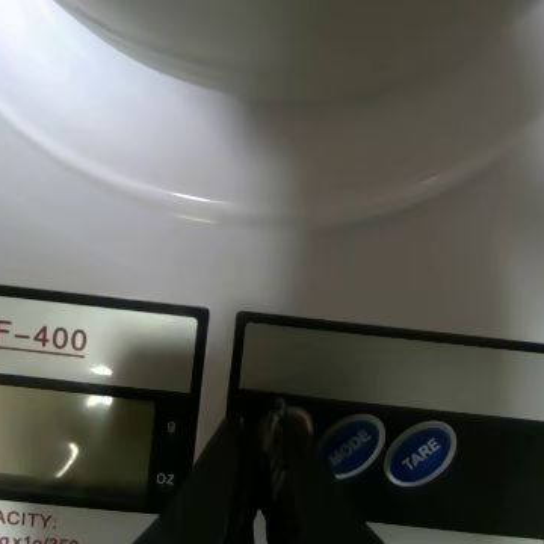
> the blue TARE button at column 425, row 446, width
0.4in.
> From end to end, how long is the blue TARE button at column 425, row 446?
0.6in.
